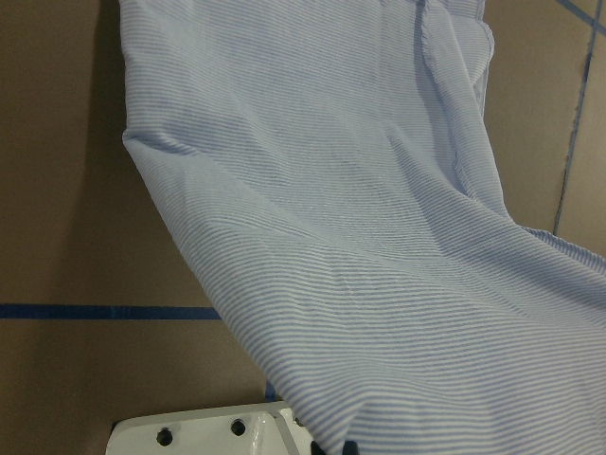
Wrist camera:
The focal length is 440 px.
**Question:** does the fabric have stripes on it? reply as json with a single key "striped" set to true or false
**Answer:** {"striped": true}

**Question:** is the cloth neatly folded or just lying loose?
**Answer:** it's lying loose, with some creases and folds in it.

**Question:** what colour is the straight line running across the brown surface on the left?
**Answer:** the line is dark blue.

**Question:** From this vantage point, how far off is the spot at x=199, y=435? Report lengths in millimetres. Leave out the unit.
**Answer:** 323

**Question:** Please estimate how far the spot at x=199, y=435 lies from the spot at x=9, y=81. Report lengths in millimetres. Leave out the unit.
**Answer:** 265

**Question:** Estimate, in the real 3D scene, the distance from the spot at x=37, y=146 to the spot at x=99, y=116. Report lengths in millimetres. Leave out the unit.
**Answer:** 41

